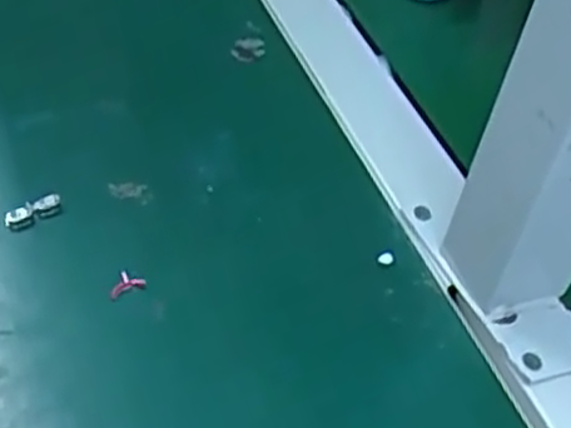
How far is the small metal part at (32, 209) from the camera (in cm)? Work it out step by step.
Edge pixels: (4, 225), (61, 200)
Actual size ~ 2.6 cm
Size in the image = sqrt((61 - 4)**2 + (225 - 200)**2) = 62 px
Focal length ~ 900 px
Distance from the camera = focal length * actual size / size in the image = 900 * 2.6 / 62 = 37.7 cm
